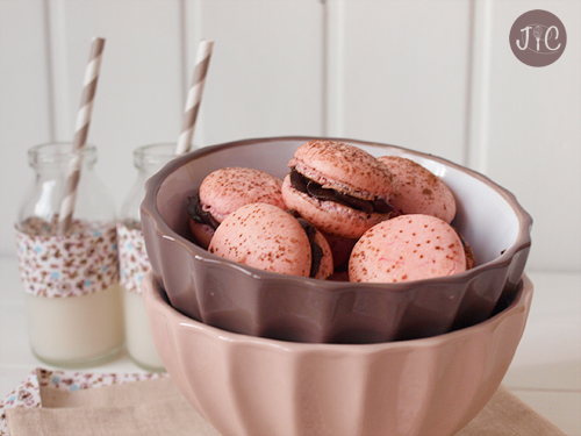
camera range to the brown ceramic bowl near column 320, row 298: 31.1 cm
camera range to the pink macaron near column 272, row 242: 33.8 cm
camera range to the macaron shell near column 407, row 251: 33.9 cm
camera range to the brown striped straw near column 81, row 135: 57.1 cm
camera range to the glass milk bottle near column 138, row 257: 55.6 cm
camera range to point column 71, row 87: 71.9 cm
